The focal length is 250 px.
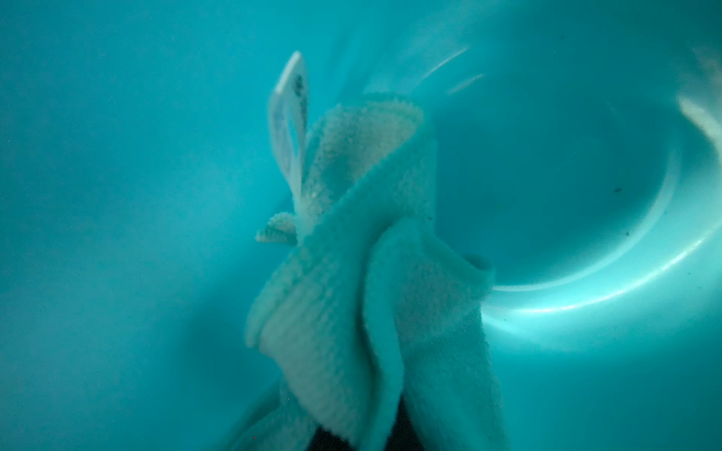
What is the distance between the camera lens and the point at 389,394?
6.3 centimetres

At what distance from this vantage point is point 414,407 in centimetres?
6.6
